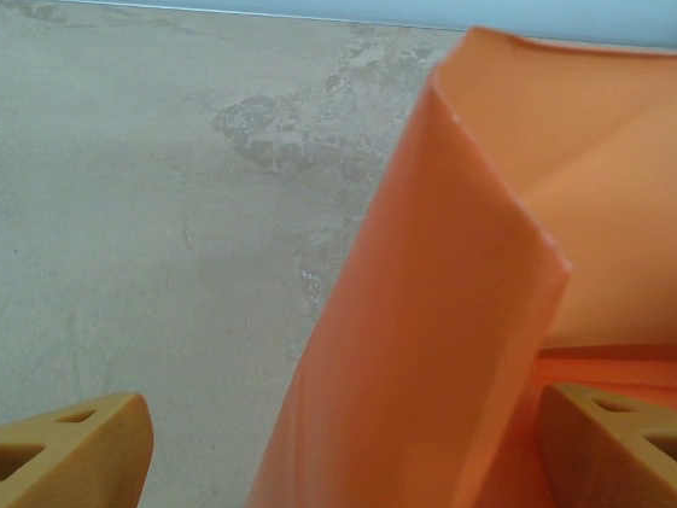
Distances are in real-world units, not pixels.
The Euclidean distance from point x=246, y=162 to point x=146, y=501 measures 21cm.
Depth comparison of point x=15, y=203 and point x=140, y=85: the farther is point x=140, y=85.
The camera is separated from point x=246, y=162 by 32cm.
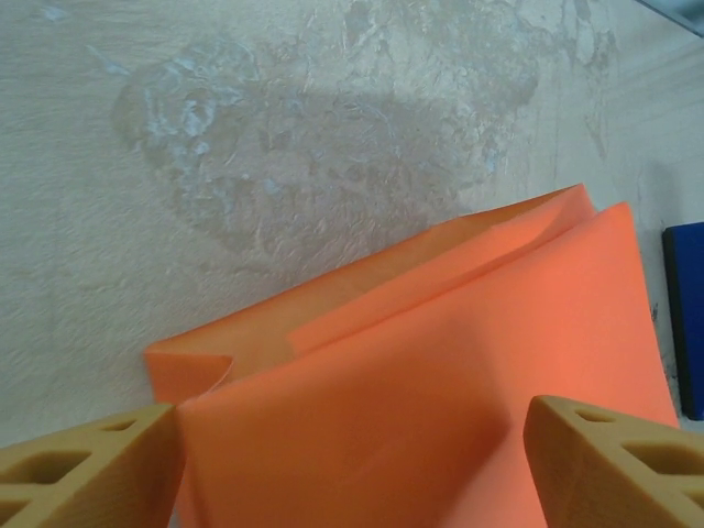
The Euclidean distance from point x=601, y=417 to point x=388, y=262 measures 10cm.
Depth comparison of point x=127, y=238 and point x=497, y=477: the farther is point x=127, y=238.
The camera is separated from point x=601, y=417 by 8cm.
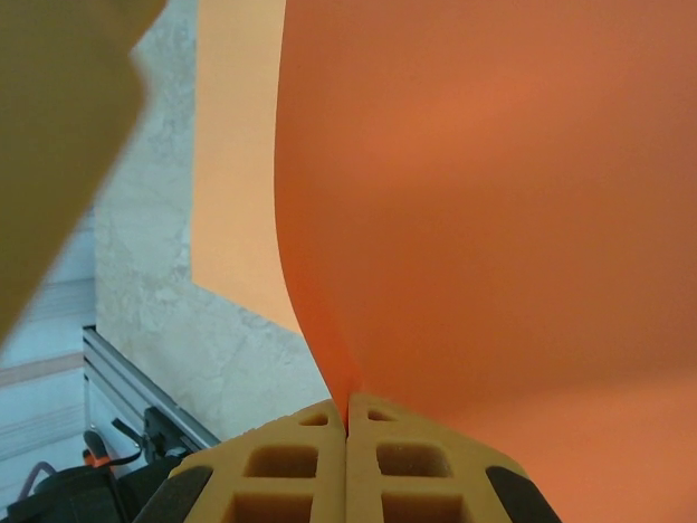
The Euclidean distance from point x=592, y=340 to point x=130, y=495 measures 39cm.
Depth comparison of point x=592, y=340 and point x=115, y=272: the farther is point x=115, y=272.
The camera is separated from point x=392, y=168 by 17cm.
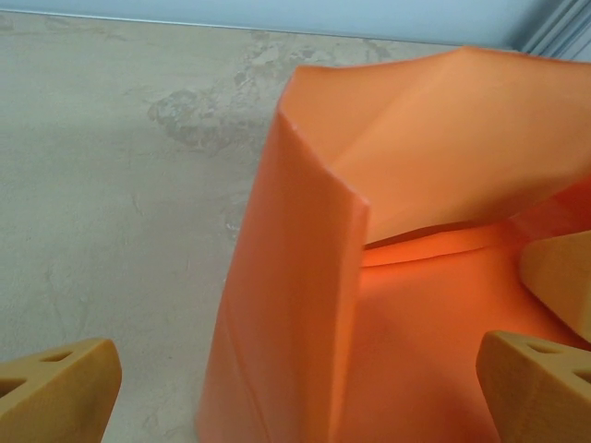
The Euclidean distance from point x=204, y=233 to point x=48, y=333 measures 12cm.
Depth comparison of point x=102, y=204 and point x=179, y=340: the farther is point x=102, y=204.
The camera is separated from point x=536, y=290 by 13cm.
